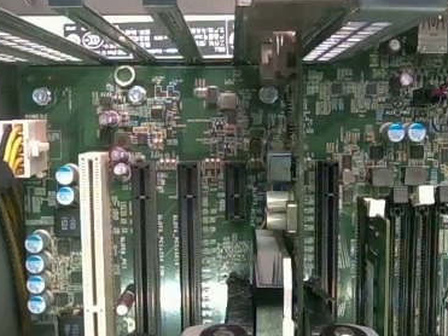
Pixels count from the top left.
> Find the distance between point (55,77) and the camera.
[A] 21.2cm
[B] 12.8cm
A
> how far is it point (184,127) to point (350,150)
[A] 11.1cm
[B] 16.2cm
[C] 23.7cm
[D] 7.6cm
D
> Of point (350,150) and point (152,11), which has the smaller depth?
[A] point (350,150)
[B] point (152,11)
B
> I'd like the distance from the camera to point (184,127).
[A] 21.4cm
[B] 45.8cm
A
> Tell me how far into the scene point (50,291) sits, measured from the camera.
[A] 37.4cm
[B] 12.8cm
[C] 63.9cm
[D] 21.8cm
D
